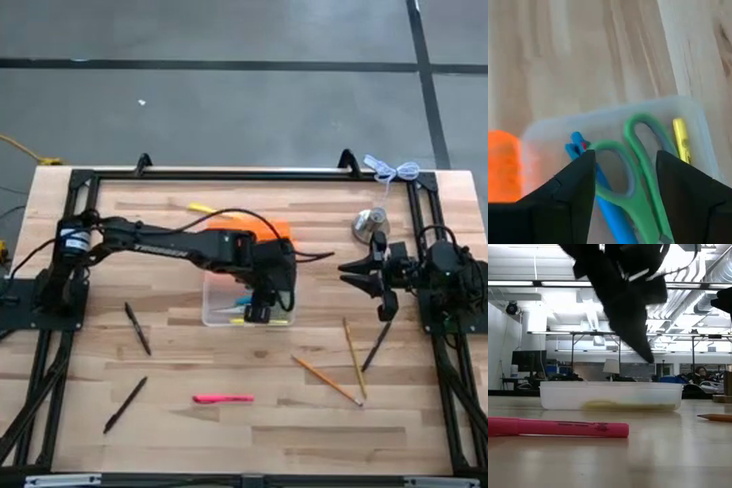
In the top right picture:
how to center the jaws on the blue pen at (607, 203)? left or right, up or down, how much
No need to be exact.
Left by 1 centimeter and down by 6 centimeters.
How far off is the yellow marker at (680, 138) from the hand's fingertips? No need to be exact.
Roughly 9 centimeters.
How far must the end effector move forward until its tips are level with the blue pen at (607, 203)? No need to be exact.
Roughly 4 centimeters.
